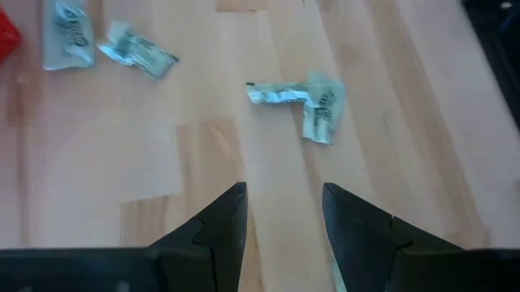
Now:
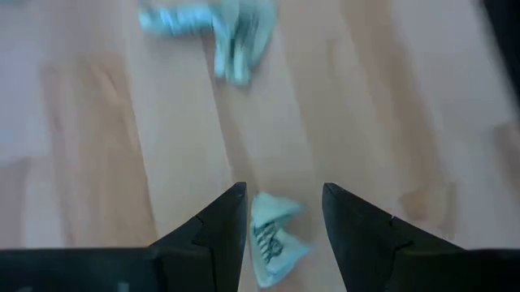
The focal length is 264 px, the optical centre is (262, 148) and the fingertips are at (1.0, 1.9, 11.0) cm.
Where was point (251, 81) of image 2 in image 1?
[329, 141]
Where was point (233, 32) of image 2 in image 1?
[317, 104]
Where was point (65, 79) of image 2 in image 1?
[192, 135]
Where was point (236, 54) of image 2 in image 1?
[319, 120]
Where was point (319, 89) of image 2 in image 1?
[380, 149]
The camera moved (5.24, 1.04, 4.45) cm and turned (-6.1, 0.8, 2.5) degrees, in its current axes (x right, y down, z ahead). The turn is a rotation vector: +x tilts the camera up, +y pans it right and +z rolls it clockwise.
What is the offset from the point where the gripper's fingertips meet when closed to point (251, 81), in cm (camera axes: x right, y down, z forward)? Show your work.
Match in image 1: (329, 141)
Lens distortion: small
Corrected for the turn = (329, 141) rotated by (6.1, -0.8, -2.5) degrees = (325, 110)
Shift in x = 325 - 251 = 74 px
Pixels from centre = 325 - 262 = 63 px
Depth = (focal length * move right - pixels from centre * move ahead) / shift = (264 * 5.24 - 63 * 4.45) / 74 = (1383.36 - 280.35) / 74 = 1103.01 / 74 = 14.9 cm
Right of the camera = (x - centre x) * depth / focal length = (251 - 262) * 14.9 / 264 = -0.6 cm
Down from the camera = (y - centre y) * depth / focal length = (81 - 148) * 14.9 / 264 = -3.8 cm
Offset = (right, down, depth) - fingertips = (-0.6, -3.8, 14.9) - (1.0, 1.9, 11.0) = (-1.6, -5.7, 3.9) cm
Between the fingers? no
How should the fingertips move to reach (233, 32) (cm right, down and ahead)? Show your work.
Match in image 1: (317, 104)
Lens distortion: small
Corrected for the turn = (317, 104) rotated by (6.1, -0.8, -2.5) degrees = (312, 72)
Shift in x = 312 - 233 = 79 px
Pixels from centre = 312 - 262 = 50 px
Depth = (focal length * move right - pixels from centre * move ahead) / shift = (264 * 5.24 - 50 * 4.45) / 79 = (1383.36 - 222.5) / 79 = 1160.86 / 79 = 14.7 cm
Right of the camera = (x - centre x) * depth / focal length = (233 - 262) * 14.7 / 264 = -1.6 cm
Down from the camera = (y - centre y) * depth / focal length = (32 - 148) * 14.7 / 264 = -6.5 cm
Offset = (right, down, depth) - fingertips = (-1.6, -6.5, 14.7) - (1.0, 1.9, 11.0) = (-2.6, -8.4, 3.7) cm
Between the fingers? no
